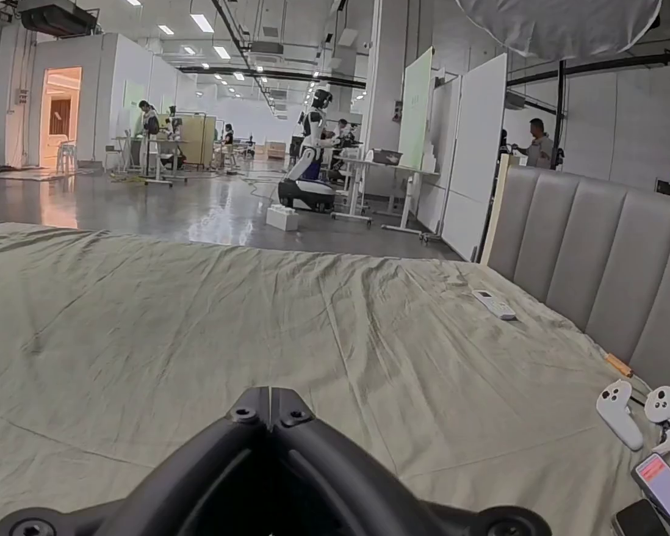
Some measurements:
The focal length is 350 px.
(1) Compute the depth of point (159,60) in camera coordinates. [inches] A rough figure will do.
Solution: About 238 inches.
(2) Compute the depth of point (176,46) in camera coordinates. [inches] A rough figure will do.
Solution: About 240 inches.
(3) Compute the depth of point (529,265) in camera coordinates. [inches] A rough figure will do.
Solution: About 36 inches.
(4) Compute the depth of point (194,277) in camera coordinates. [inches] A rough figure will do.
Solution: About 28 inches.
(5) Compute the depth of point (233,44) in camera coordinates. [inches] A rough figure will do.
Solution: About 254 inches.
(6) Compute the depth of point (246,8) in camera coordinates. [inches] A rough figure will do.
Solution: About 238 inches.
